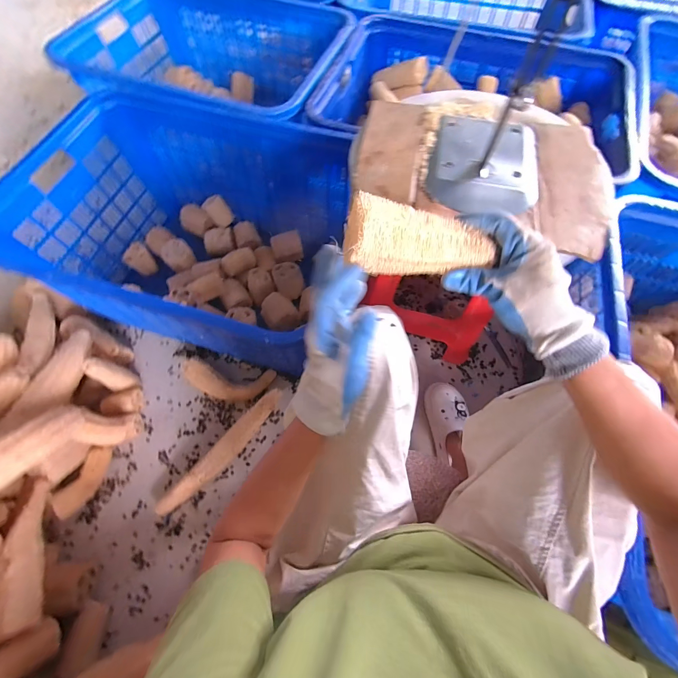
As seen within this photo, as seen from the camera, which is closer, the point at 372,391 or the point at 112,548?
the point at 372,391

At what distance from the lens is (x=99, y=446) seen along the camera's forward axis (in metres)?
0.797

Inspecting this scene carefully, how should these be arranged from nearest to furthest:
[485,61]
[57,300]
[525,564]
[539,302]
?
[539,302]
[525,564]
[57,300]
[485,61]

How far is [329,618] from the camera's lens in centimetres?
23.9

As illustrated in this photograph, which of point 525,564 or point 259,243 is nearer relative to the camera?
point 525,564

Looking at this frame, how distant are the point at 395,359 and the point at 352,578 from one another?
242 millimetres

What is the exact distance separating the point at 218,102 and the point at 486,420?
0.990 metres

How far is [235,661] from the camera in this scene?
0.210 m

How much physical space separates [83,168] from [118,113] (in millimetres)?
190

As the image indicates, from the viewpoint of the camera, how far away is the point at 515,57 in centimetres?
96.6

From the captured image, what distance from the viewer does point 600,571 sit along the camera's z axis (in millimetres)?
374

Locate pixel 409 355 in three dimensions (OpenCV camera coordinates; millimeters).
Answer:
(101, 24, 444)

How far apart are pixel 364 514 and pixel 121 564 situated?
28.98 inches

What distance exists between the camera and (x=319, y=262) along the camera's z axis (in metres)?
0.340

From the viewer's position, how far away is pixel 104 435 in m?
0.755

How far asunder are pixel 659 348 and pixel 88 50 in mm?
1830

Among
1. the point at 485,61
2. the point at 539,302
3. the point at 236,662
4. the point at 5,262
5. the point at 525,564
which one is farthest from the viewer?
the point at 485,61

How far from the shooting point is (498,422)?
0.480 meters

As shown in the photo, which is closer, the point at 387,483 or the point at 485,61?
the point at 387,483

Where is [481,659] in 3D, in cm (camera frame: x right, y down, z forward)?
(9.8, 22.0, 21.2)

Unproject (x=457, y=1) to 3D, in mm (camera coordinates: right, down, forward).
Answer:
(516, -1475, 1350)

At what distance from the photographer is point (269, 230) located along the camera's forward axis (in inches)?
44.57

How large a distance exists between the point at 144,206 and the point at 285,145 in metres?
0.553
